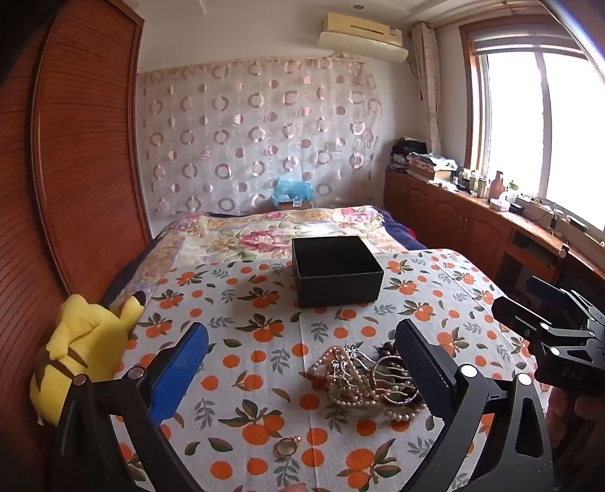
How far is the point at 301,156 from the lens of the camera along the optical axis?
80.20 inches

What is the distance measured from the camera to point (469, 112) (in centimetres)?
131.3

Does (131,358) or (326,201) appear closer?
(131,358)

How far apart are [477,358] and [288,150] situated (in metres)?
2.118

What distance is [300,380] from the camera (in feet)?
0.781

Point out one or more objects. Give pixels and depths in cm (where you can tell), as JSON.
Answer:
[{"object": "small ring", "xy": [287, 446]}, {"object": "floral bedspread", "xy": [264, 231], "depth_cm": 132.7}, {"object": "wooden wardrobe", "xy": [76, 151]}, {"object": "cluttered wooden counter", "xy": [491, 211], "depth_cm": 104.9}, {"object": "yellow plush toy", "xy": [83, 352]}]

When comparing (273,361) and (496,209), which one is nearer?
(273,361)

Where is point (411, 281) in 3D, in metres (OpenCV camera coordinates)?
(0.205, 0.044, 0.404)

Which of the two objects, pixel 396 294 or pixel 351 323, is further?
pixel 396 294

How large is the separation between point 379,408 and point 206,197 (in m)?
2.191

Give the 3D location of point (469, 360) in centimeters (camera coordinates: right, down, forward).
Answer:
(23.1, 14.2, 23.6)

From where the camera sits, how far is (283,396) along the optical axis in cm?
22.0

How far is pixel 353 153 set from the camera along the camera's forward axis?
2044mm

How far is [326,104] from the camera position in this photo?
179.7 centimetres

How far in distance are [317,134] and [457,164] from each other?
1.323m

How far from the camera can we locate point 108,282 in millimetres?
738

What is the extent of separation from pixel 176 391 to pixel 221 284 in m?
0.338

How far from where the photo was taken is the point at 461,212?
4.337ft
